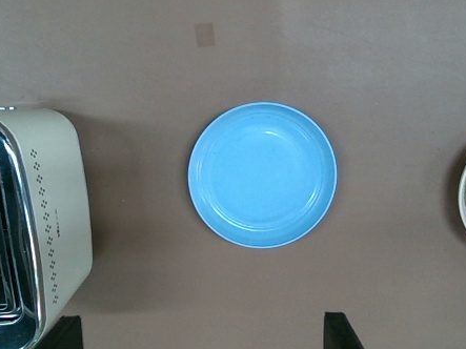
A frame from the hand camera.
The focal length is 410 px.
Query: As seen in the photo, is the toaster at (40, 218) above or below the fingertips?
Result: above
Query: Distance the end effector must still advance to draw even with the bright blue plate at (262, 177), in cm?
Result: 39.6
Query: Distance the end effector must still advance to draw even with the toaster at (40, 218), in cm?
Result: 23.8
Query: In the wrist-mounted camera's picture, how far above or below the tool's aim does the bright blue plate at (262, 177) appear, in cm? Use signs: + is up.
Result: 1.7
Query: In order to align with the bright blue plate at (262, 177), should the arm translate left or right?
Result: right
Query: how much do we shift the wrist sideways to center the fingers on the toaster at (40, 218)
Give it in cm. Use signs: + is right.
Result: -18.0
